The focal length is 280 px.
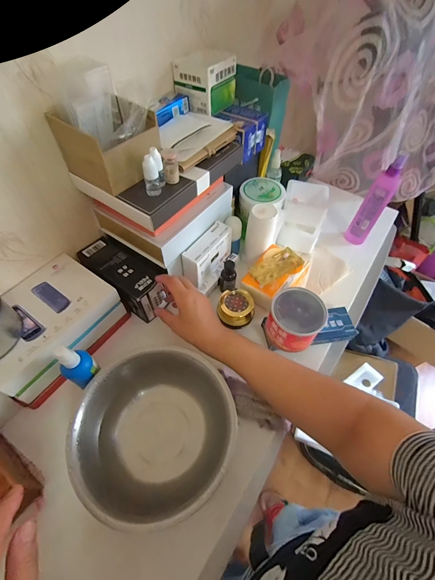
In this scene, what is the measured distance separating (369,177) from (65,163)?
0.675 m

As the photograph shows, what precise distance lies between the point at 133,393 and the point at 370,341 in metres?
1.038

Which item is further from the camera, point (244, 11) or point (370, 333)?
point (370, 333)

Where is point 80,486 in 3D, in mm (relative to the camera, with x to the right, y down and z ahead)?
(-156, 225, 317)

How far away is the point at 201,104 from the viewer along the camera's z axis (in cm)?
49.0

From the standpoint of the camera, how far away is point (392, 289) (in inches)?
40.13

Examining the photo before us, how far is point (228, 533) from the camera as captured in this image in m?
0.376

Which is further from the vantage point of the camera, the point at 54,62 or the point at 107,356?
the point at 107,356

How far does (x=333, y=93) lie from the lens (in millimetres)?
490

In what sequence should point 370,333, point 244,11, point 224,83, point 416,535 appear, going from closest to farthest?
point 416,535 → point 224,83 → point 244,11 → point 370,333

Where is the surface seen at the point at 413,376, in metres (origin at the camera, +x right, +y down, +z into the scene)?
(0.816, 0.359, 1.153)

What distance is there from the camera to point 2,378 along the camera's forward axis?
35.1 cm

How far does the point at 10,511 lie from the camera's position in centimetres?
22.0

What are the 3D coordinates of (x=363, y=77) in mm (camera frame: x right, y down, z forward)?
(248, -360, 468)

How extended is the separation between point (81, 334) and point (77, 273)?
107mm

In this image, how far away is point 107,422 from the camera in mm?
394

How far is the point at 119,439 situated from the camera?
392 mm

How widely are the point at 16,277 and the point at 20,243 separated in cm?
5.4

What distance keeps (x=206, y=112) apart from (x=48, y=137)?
0.880 ft

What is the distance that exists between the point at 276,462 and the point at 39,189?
134.4cm

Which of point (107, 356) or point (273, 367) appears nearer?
point (273, 367)

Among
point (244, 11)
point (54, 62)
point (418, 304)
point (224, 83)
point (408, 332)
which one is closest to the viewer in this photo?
point (54, 62)

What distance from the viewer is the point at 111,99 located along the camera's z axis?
377 millimetres
